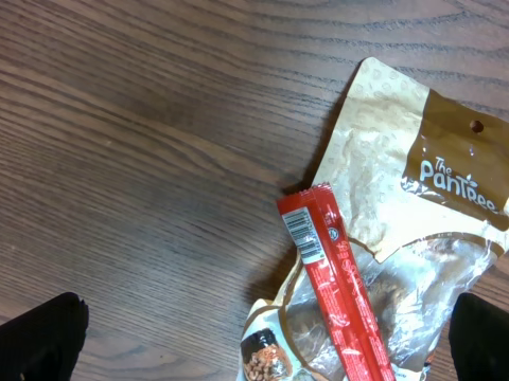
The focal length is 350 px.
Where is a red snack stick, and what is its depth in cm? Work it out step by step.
Pixel: (309, 207)
Endpoints: (317, 297), (361, 280)
Span in pixels = √((361 - 317)² + (297 - 280)²) = 47 px
Physical span ≈ 2.7 cm
Distance from the camera = focal length × physical span / span in pixels = 350 × 2.7 / 47 = 20.1 cm
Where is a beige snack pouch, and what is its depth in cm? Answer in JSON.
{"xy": [450, 185], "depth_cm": 19.3}
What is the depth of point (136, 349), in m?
0.256
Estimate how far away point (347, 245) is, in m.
0.200
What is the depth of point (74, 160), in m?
0.214
